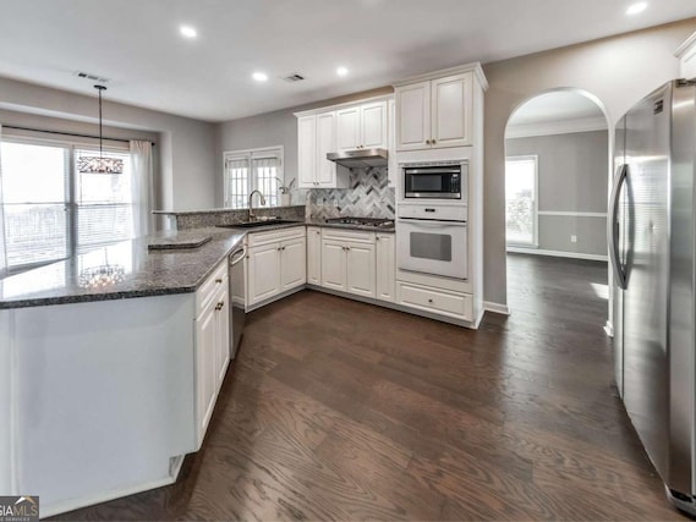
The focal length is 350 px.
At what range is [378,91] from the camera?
4.47 metres

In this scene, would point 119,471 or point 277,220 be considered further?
point 277,220

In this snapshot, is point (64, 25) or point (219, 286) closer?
point (219, 286)

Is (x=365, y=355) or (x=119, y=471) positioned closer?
(x=119, y=471)

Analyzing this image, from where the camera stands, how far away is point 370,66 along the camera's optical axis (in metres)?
3.82

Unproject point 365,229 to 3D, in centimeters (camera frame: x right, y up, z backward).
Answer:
(20, 36, -394)

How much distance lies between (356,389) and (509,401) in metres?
0.94

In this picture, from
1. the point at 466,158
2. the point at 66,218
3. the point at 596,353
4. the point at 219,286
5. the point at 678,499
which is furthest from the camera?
the point at 66,218

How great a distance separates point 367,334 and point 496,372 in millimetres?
1134

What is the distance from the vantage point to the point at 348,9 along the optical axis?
2687 mm

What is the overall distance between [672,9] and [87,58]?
5.24 metres

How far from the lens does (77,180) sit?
5.34 m

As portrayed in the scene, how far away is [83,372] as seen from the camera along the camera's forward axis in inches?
52.5

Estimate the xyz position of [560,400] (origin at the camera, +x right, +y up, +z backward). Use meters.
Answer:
(1.29, -0.85, -2.09)

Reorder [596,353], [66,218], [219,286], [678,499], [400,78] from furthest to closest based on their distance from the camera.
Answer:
[66,218] > [400,78] > [596,353] > [219,286] > [678,499]

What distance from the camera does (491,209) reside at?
12.0 ft

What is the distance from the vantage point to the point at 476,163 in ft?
10.6

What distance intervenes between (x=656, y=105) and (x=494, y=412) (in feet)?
5.48

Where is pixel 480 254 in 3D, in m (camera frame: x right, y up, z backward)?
(1.31, 0.06, -3.43)

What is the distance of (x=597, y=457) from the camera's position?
5.28 feet

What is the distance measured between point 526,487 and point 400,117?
3.21 meters

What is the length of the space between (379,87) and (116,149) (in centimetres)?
436

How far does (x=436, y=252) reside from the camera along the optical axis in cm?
344
